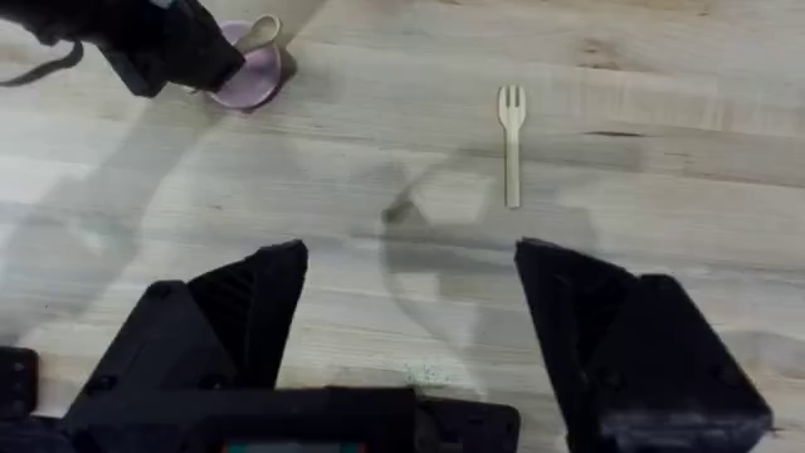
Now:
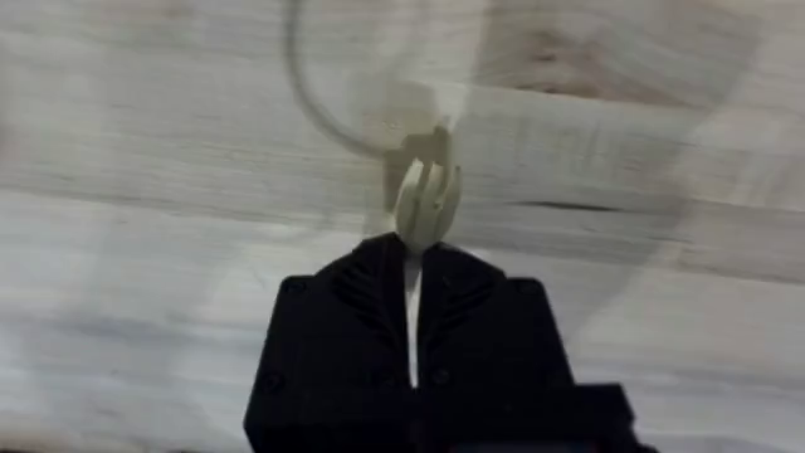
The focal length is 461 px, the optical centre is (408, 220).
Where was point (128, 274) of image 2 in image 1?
[335, 200]
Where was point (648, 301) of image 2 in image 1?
[674, 202]
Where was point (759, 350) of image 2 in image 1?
[756, 240]
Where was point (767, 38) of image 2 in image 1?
[695, 37]
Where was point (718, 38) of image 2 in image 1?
[672, 38]
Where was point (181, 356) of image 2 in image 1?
[352, 274]
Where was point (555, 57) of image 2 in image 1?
[596, 50]
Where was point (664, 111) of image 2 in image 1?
[655, 75]
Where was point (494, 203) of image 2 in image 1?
[571, 134]
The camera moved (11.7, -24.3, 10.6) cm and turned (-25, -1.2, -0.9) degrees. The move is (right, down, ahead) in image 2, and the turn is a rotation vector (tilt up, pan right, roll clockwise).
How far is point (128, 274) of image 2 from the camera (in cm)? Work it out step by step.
In image 1: (335, 200)
Lens distortion: small
Corrected for the turn = (335, 200) rotated by (25, 1.2, 0.9) degrees = (339, -21)
Shift in y = -21 - 274 = -295 px
Pixels from centre = -21 - 220 = -241 px
Depth = (focal length * move down - pixels from centre * move ahead) / shift = (461 * (-24.3) - (-241) * 10.6) / (-295) = (-11202.3 - (-2554.6)) / (-295) = -8647.7 / (-295) = 29.3 cm
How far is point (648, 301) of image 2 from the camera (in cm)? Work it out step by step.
In image 1: (674, 202)
Lens distortion: small
Corrected for the turn = (674, 202) rotated by (25, 1.2, 0.9) degrees = (723, -14)
Shift in y = -14 - 301 = -315 px
Pixels from centre = -14 - 220 = -234 px
Depth = (focal length * move down - pixels from centre * move ahead) / shift = (461 * (-24.3) - (-234) * 10.6) / (-315) = (-11202.3 - (-2480.4)) / (-315) = -8721.9 / (-315) = 27.7 cm
